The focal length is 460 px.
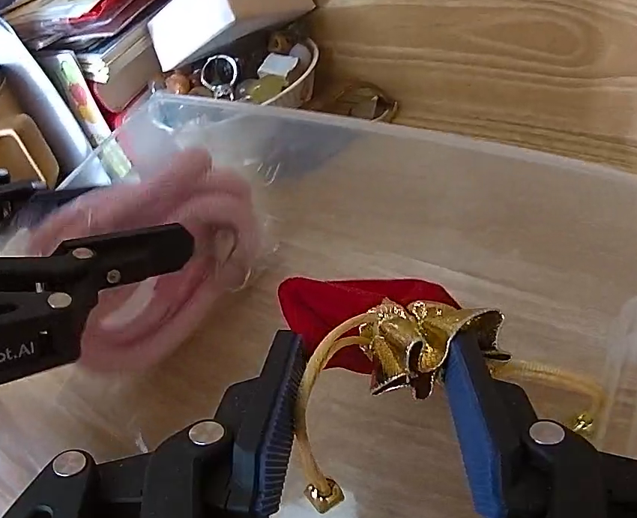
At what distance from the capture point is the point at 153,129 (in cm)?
22.3

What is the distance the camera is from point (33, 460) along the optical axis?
0.190 m

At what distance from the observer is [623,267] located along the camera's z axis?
147 mm

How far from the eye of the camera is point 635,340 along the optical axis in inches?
5.69

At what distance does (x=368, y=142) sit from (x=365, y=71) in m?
0.138

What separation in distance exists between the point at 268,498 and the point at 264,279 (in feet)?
0.522

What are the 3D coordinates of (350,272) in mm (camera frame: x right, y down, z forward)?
(15, 6, 216)

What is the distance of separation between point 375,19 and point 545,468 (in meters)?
0.256

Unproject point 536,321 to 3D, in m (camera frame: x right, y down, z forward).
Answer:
(0.089, 0.027, 0.175)

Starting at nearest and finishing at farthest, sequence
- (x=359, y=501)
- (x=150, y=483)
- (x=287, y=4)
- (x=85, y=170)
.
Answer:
(x=150, y=483) → (x=359, y=501) → (x=85, y=170) → (x=287, y=4)

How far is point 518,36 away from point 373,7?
0.086 meters

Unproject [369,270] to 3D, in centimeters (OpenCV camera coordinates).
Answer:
(2.3, 0.6, 21.4)

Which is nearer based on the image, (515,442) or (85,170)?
(515,442)

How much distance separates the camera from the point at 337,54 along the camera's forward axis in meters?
0.280

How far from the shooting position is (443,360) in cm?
11.1

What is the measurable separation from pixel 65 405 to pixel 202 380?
8.3 cm

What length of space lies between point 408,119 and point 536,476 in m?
0.249

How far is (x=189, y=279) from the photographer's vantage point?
0.677 feet

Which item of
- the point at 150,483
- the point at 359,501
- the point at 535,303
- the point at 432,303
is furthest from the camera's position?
the point at 535,303

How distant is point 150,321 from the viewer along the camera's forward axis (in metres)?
0.195

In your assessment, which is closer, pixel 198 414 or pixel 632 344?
pixel 632 344

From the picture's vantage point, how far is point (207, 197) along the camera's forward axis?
0.638 ft

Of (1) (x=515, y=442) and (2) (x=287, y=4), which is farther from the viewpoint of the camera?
(2) (x=287, y=4)
